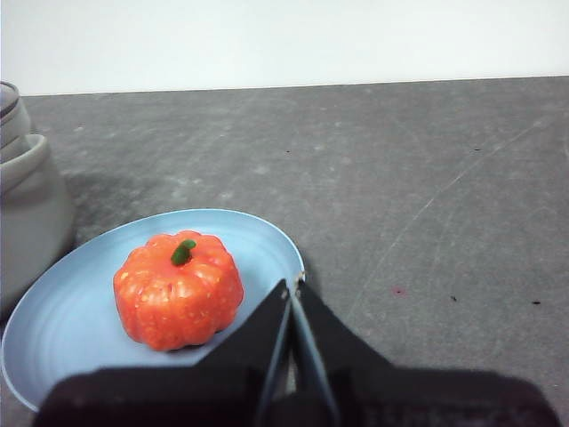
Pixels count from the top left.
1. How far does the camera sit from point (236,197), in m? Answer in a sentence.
From the viewpoint of this photo, point (236,197) is 0.428 meters away.
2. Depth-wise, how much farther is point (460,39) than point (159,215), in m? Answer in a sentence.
The distance from the camera to point (460,39) minus the distance to point (159,215) comes out to 0.301 meters.
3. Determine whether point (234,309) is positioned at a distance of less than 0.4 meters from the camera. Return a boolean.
True
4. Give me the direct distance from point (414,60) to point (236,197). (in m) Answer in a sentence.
From point (414,60) to point (236,197) it is 0.453 meters.
